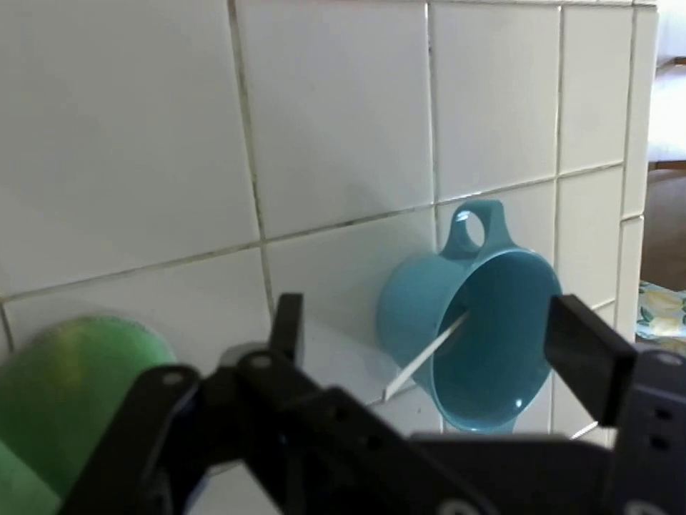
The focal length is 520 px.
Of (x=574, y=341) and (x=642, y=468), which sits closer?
(x=642, y=468)

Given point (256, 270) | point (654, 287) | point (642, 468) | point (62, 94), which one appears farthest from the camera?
point (654, 287)

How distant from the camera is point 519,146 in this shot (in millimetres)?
338

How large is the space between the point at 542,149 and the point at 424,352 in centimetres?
18.2

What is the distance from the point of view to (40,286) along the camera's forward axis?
206 mm

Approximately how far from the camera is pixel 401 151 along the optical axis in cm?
28.8

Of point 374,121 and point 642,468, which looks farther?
point 374,121

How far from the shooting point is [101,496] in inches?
3.13

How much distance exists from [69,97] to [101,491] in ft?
0.553

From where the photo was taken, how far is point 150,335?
8.97 inches

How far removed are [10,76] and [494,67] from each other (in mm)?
249

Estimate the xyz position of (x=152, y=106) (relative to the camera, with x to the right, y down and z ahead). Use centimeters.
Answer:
(-7.9, -6.3, 21.6)

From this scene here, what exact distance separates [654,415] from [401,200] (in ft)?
0.695

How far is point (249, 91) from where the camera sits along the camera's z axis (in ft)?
0.776

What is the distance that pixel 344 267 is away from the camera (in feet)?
0.928

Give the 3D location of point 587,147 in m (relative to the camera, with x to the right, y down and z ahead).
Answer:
(0.174, -0.078, 0.376)

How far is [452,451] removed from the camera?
0.091 m

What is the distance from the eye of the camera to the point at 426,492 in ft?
0.238

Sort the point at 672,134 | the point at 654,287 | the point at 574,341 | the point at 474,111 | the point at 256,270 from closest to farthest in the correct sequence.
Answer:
the point at 574,341
the point at 256,270
the point at 474,111
the point at 654,287
the point at 672,134

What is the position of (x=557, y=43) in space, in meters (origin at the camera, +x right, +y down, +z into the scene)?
(0.137, -0.137, 0.338)

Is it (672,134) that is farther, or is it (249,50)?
(672,134)

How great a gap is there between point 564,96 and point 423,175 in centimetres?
12.9

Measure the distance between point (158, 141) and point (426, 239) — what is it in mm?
161
